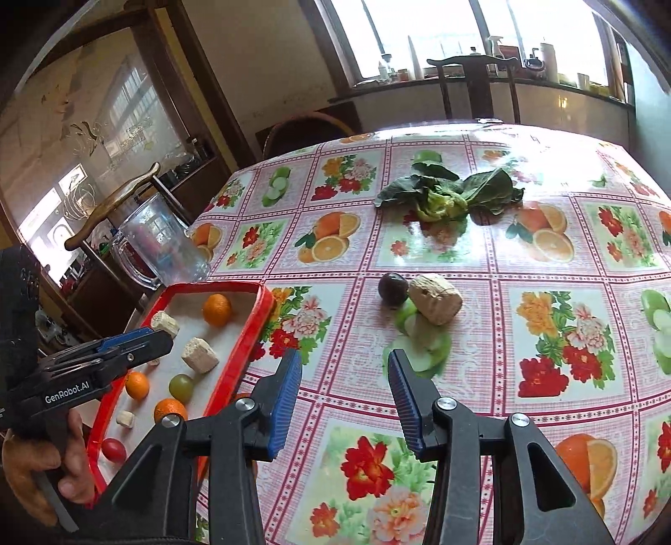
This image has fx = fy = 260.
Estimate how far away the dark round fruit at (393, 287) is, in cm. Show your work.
Real span ≈ 2.7 cm
Edges: (393, 272), (393, 305)
Apparent span = 305 - 272 = 33 px
Distance from the camera = focal length * real span / apparent span = 260 * 2.7 / 33 = 21.3 cm
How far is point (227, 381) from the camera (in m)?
0.184
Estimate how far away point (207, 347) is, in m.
0.217
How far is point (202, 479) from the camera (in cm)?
14.2
